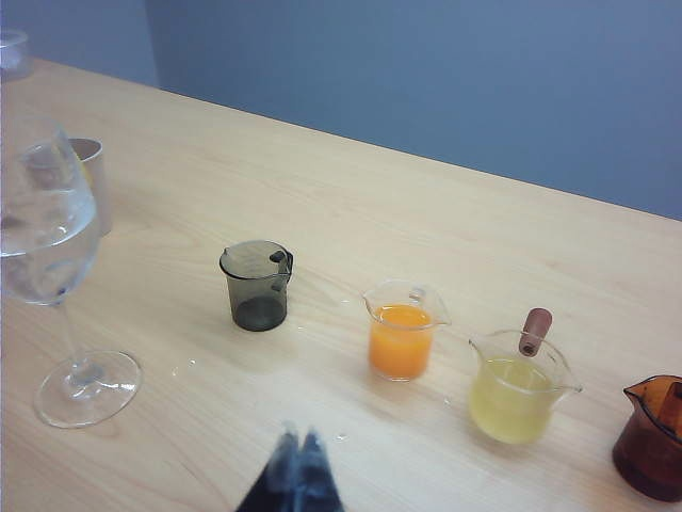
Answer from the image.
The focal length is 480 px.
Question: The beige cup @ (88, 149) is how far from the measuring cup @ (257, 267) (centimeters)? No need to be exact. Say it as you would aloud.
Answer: twenty-five centimetres

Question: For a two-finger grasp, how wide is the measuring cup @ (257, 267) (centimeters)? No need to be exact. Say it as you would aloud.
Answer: five centimetres

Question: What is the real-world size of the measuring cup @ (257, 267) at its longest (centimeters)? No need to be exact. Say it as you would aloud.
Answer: eight centimetres

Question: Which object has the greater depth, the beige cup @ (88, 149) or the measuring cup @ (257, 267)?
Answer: the beige cup

